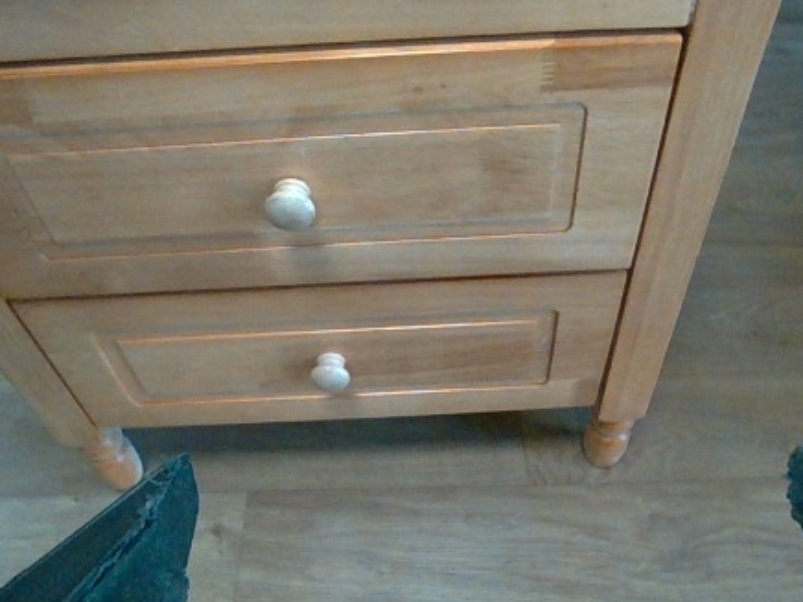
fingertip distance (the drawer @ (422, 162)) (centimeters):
27.9
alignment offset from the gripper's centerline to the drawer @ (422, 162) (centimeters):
left 0.9 and down 4.9
